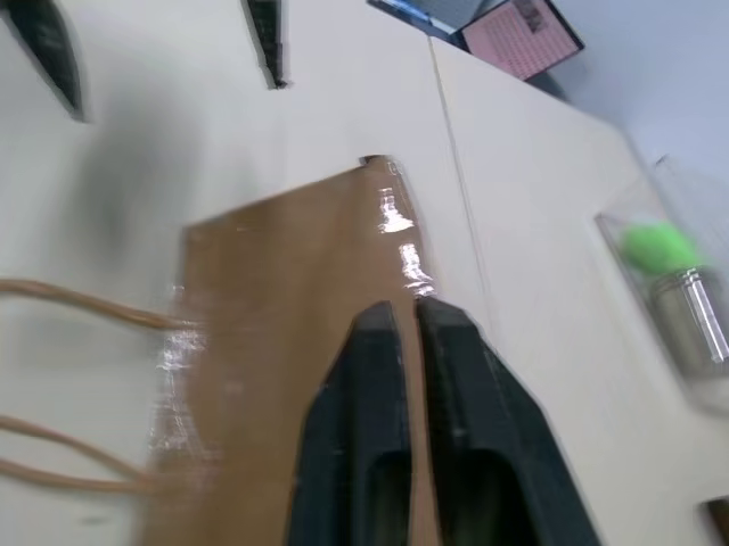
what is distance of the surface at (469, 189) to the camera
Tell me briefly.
From where the picture was taken, the surface at (469, 189) is about 430 millimetres away.

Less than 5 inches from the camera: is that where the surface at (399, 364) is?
Yes

